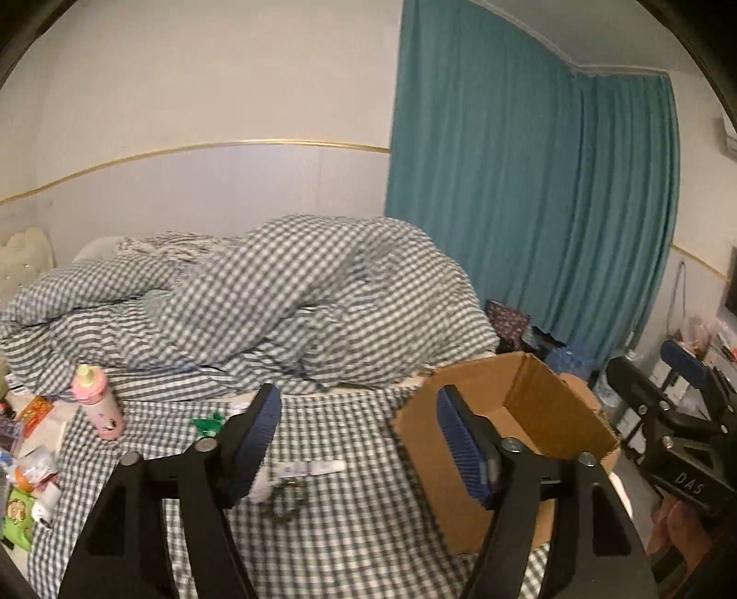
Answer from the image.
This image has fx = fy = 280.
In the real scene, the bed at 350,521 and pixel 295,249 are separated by 46.6 centimetres, point to point.
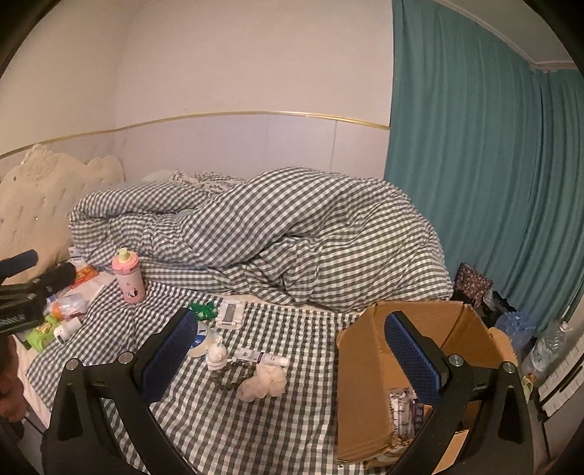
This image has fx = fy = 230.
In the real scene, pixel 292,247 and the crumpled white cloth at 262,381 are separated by 30.5 centimetres, point to point.
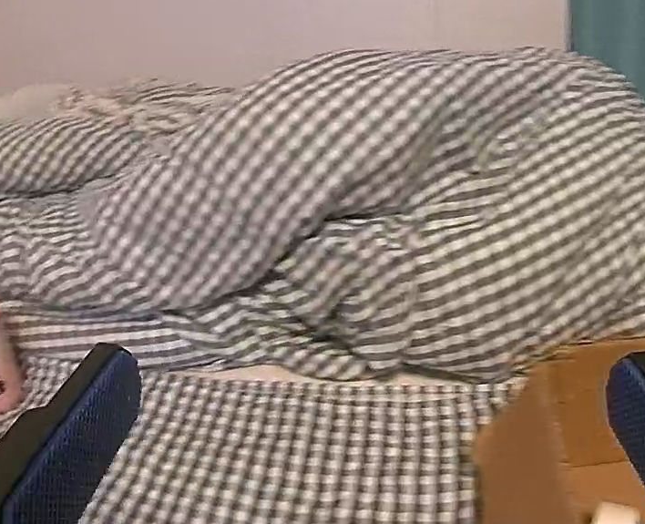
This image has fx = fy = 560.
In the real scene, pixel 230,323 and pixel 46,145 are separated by 37.6 centimetres, point to point.
